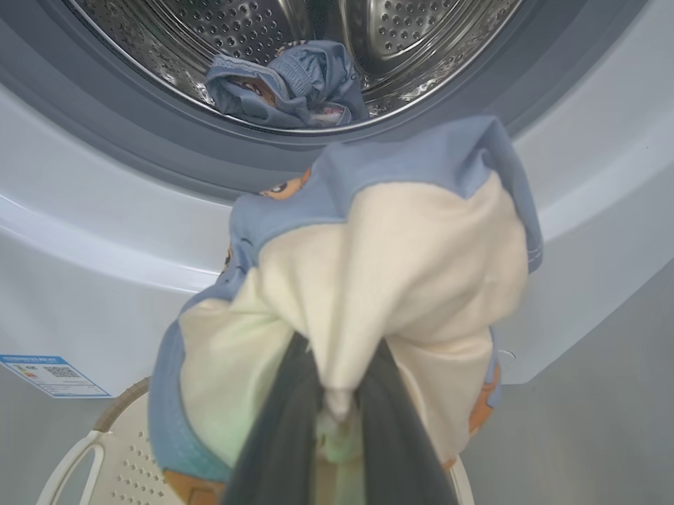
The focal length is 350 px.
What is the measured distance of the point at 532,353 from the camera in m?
0.353

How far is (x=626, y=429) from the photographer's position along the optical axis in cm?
40.2

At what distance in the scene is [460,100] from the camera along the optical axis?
19.8cm

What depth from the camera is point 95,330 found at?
10.88 inches

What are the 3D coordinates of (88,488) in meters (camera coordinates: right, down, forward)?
(-0.189, 0.181, 0.261)

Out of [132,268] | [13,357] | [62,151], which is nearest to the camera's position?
[62,151]

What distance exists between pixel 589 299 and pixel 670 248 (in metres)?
0.069

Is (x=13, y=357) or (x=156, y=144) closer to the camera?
(x=156, y=144)

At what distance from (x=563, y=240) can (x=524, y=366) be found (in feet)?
0.712

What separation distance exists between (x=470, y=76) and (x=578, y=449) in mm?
434

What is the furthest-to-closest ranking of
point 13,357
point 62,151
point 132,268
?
point 13,357
point 132,268
point 62,151

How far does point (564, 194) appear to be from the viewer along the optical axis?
0.684 ft

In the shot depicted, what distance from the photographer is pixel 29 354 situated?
30.5cm

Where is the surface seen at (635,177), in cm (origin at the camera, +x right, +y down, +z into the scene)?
(17.4, -4.4, 18.9)

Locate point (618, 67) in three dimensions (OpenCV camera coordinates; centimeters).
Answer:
(13.8, -9.1, 15.6)

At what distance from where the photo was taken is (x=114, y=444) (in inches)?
11.22

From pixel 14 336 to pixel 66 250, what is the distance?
0.133 m

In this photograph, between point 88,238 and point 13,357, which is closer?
point 88,238

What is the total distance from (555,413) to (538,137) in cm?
38.5

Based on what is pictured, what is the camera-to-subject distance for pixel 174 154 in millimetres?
199

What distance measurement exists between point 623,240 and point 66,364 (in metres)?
0.472

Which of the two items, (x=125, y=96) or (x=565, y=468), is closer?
(x=125, y=96)

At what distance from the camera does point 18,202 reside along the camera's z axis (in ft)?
0.641
